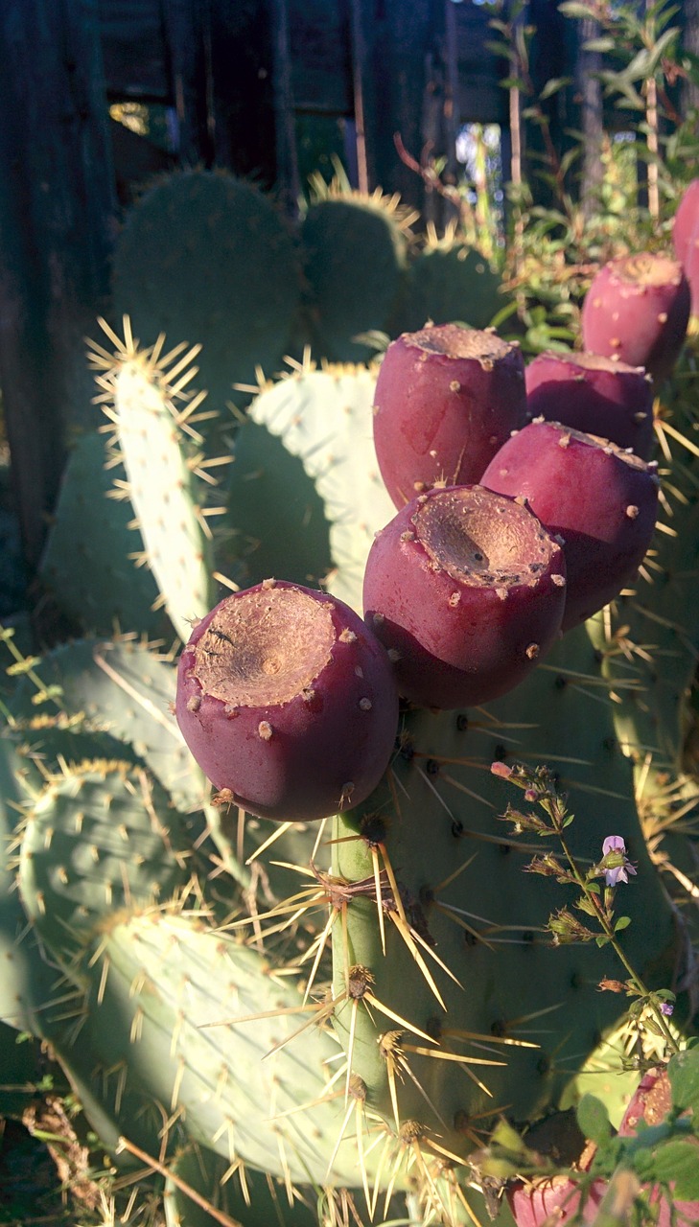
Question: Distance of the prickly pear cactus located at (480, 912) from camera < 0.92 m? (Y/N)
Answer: Y

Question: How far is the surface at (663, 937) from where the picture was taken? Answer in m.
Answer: 0.478 m

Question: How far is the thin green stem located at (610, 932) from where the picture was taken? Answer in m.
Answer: 0.356 m

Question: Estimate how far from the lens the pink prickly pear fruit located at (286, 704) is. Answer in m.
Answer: 0.317 m

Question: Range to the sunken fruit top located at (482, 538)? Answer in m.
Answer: 0.356 m

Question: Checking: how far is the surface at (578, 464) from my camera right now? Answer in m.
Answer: 0.374 m

